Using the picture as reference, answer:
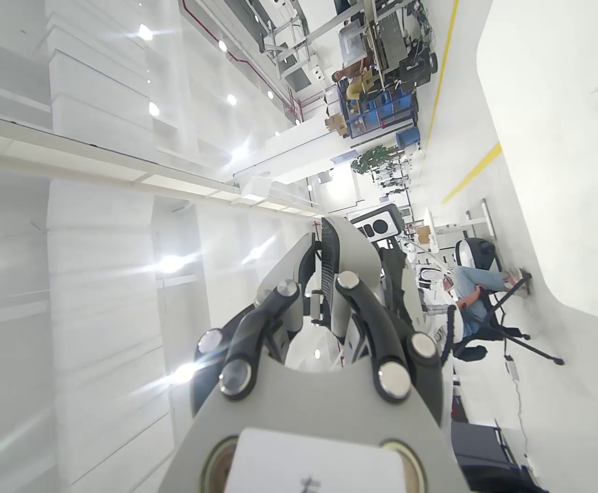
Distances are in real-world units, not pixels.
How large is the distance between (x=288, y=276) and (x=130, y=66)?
583.7 centimetres

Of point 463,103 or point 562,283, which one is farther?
point 463,103

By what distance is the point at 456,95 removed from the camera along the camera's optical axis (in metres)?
2.552

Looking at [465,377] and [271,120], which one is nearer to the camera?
[465,377]

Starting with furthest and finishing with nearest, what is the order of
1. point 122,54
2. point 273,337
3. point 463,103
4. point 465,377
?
point 465,377
point 122,54
point 463,103
point 273,337

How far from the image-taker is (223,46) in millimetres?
5492

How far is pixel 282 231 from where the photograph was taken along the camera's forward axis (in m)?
7.119

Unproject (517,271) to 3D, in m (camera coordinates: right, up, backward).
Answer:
(1.843, -0.374, -1.909)

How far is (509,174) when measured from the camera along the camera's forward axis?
5.965ft

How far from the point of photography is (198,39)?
5.117m

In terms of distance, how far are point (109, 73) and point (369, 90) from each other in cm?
450.6

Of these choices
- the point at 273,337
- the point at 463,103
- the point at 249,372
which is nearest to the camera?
the point at 249,372

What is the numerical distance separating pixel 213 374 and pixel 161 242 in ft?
18.509

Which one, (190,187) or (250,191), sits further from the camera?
(250,191)

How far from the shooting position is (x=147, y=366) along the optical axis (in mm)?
3923

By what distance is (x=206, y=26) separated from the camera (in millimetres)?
5142

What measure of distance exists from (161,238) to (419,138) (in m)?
6.390

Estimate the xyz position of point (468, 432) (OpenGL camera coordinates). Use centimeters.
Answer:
(288.8, -384.3, -394.7)

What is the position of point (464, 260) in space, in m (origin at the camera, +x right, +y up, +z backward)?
(1.882, -0.383, -2.645)

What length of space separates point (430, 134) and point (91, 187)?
6.327 m

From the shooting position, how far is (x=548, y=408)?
6.351 feet

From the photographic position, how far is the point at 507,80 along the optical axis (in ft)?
1.338

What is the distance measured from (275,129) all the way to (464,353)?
718.0cm
